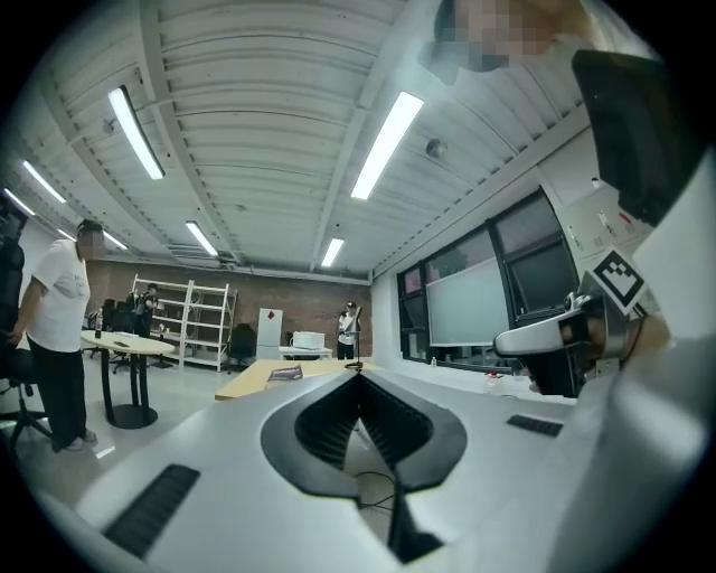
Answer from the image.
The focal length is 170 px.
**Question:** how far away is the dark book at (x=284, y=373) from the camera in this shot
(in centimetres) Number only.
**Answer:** 83.7

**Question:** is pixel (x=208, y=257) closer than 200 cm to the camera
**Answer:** nope

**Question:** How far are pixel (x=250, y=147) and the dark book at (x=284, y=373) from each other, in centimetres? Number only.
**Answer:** 225.3

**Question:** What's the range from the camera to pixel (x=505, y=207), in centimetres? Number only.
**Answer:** 182.0

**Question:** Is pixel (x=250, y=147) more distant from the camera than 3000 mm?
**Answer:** nope

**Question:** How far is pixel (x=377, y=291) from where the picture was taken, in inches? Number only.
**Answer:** 191.4

